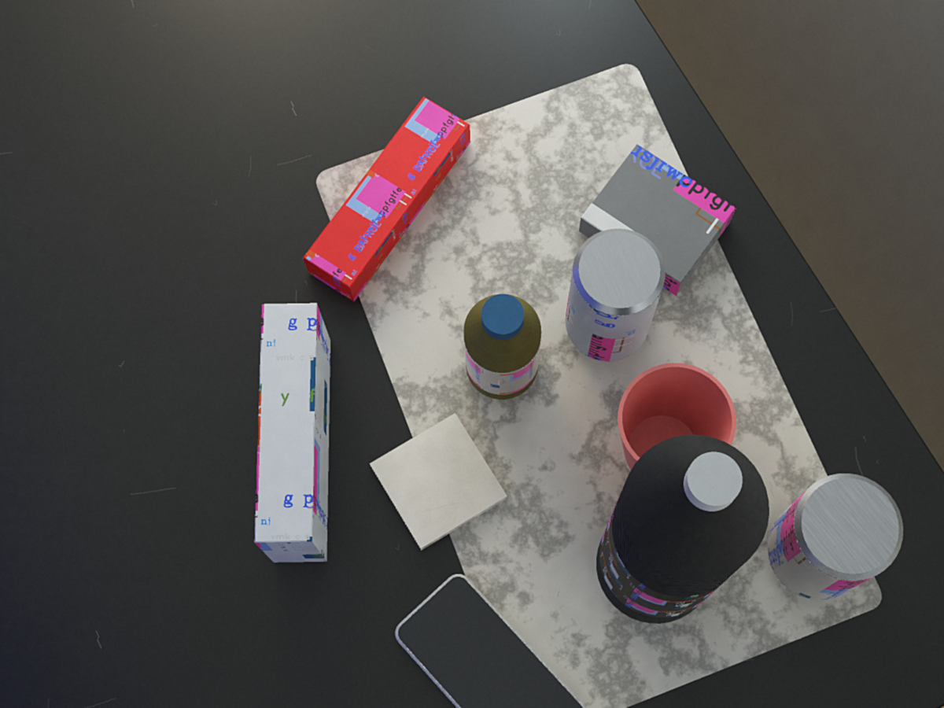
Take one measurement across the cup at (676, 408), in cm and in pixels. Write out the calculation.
Physical size ~ 8.2 cm
Opposite edges: (618, 423), (729, 396)
Size in pixels = sqrt((729 - 618)**2 + (423 - 396)**2) = 114 px
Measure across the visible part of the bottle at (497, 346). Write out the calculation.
Physical size ~ 5.5 cm
Opposite edges: (464, 346), (540, 346)
Size in pixels = 540 - 464 = 76 px
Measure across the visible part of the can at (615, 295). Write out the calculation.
Physical size ~ 6.2 cm
Opposite edges: (570, 284), (656, 305)
Size in pixels = sqrt((656 - 570)**2 + (305 - 284)**2) = 89 px
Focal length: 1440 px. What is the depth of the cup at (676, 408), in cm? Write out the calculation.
Depth = focal length * physical size / size in pixels = 1440 * 8.2 / 114 = 103.6 cm
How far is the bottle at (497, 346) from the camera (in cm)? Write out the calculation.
Depth = focal length * physical size / size in pixels = 1440 * 5.5 / 76 = 104.2 cm
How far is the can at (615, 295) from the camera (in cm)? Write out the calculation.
Depth = focal length * physical size / size in pixels = 1440 * 6.2 / 89 = 100.3 cm
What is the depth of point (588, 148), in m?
1.18
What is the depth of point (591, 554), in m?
1.09
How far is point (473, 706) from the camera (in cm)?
104.7
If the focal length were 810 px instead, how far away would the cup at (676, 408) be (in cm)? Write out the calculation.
Depth = focal length * physical size / size in pixels = 810 * 8.2 / 114 = 58.3 cm
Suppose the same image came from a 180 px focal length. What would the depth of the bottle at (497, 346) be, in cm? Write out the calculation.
Depth = focal length * physical size / size in pixels = 180 * 5.5 / 76 = 13.0 cm
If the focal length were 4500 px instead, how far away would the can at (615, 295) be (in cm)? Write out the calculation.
Depth = focal length * physical size / size in pixels = 4500 * 6.2 / 89 = 313.5 cm
